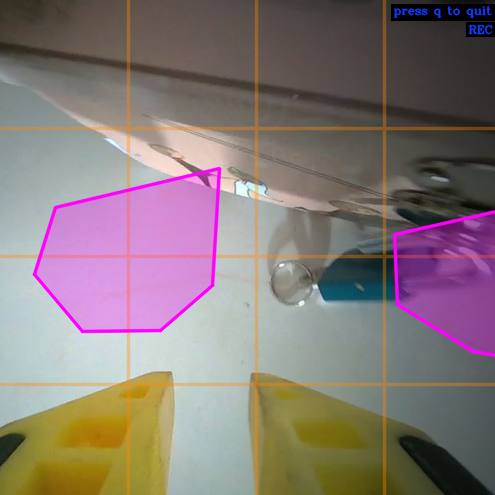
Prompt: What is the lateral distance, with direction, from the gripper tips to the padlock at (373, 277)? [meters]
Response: right 0.044 meters

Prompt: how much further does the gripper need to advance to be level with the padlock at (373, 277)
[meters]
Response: 0.026 meters

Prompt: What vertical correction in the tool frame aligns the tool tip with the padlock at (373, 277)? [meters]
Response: up 0.016 meters

